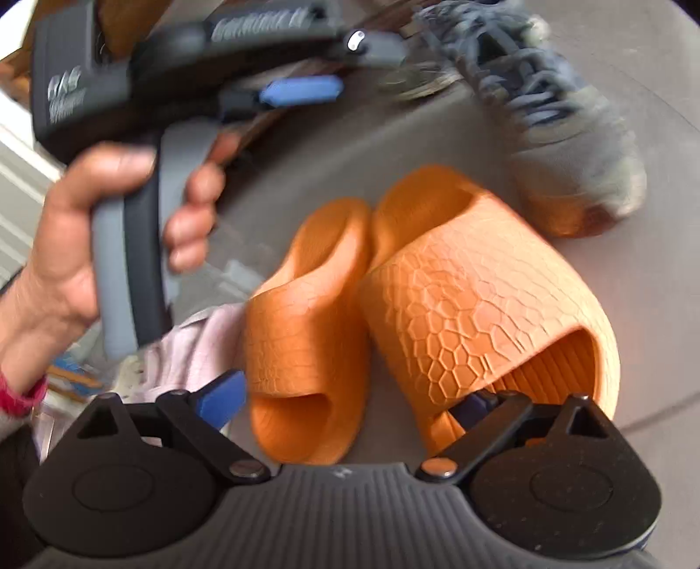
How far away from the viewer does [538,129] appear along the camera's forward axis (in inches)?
5.55

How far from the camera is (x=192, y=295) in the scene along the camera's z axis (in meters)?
0.578

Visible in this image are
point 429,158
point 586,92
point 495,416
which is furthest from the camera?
point 429,158

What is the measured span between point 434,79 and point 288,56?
0.963 feet

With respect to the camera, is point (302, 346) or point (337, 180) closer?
point (302, 346)

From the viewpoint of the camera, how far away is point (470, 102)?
0.927 feet

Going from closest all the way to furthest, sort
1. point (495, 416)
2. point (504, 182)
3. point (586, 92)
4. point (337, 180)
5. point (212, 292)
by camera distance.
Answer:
1. point (495, 416)
2. point (586, 92)
3. point (504, 182)
4. point (337, 180)
5. point (212, 292)

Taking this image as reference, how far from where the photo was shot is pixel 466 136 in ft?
0.865

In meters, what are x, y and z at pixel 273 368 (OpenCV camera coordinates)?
(-0.048, 0.047, 0.204)

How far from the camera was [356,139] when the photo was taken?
1.364 feet

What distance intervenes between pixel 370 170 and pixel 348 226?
120mm

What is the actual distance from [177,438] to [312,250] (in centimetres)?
23.6

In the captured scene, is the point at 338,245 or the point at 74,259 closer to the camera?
the point at 74,259

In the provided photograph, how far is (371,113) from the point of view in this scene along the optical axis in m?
0.428

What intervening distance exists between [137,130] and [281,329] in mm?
147

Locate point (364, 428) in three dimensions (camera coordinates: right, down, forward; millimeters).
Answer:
(11, 87, 204)

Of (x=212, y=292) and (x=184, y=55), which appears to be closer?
(x=184, y=55)

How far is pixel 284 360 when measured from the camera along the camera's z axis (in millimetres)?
203

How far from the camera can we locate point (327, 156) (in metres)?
0.453

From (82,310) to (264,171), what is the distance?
594mm

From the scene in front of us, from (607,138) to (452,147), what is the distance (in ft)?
0.553

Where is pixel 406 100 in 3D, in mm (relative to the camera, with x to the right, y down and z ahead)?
(79, -263, 379)

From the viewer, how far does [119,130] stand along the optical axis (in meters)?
0.107
